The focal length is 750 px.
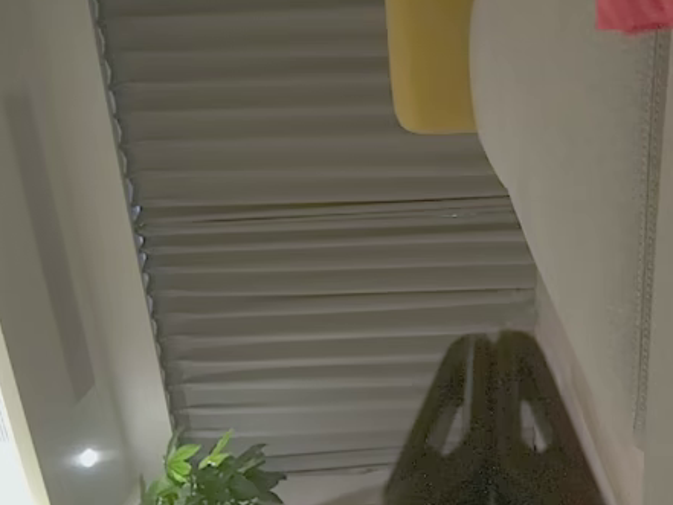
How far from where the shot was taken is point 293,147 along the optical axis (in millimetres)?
3859

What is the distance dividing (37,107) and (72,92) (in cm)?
16.9

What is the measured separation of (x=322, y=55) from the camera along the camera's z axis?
371.4 centimetres

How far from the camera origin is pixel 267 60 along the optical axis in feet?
12.32

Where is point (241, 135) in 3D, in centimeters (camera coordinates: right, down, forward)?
(-44.3, -57.1, 388.3)

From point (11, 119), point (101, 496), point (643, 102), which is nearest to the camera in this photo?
point (643, 102)

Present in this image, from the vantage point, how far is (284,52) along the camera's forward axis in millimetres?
3736

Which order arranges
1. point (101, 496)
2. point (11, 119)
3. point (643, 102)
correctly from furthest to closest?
point (101, 496) > point (11, 119) > point (643, 102)

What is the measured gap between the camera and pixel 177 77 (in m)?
3.84

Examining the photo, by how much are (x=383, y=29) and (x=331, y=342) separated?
164.9 cm

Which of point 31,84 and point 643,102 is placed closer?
point 643,102

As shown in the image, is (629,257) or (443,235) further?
(443,235)

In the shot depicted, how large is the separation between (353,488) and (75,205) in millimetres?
2026

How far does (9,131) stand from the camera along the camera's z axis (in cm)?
363.1

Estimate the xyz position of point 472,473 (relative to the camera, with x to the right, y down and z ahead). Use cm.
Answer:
(1.4, 2.3, 7.6)

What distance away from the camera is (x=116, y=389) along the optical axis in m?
4.33

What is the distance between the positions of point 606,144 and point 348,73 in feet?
10.58

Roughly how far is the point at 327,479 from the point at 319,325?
0.87 metres

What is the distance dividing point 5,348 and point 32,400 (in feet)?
1.45

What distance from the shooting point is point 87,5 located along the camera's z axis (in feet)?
12.27

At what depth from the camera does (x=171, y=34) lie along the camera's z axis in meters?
3.79

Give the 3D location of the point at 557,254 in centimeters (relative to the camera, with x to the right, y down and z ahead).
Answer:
(23.4, 0.1, 77.5)
